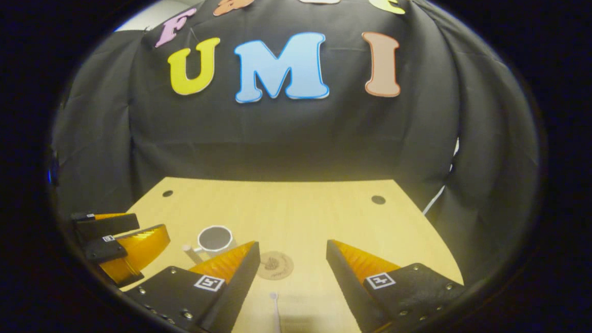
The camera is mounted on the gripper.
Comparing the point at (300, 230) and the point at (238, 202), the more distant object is the point at (238, 202).
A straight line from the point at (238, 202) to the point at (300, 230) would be 262mm long.
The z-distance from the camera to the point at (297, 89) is 525mm.
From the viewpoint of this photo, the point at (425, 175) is 599mm away.
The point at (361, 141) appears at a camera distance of 602mm.
